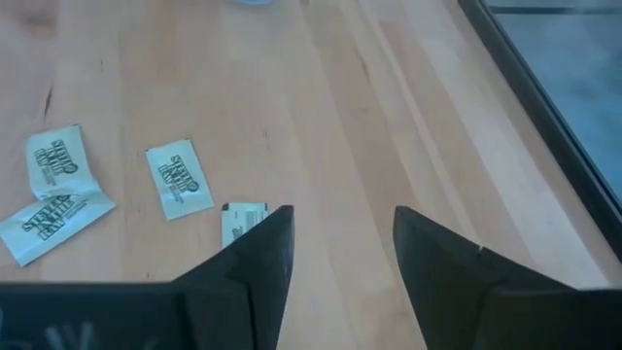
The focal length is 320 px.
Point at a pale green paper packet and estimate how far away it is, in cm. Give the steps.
Location: (178, 175)
Edges: (157, 185), (202, 171)
Size in pixels = √((202 − 157)² + (185 − 171)²) = 47 px
True size ≈ 3.4 cm
Depth = focal length × true size / size in pixels = 320 × 3.4 / 47 = 23.1 cm
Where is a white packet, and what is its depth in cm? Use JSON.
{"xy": [59, 171], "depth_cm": 21.9}
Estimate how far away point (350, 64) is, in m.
0.340
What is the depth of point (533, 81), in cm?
37.4
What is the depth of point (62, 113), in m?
0.244
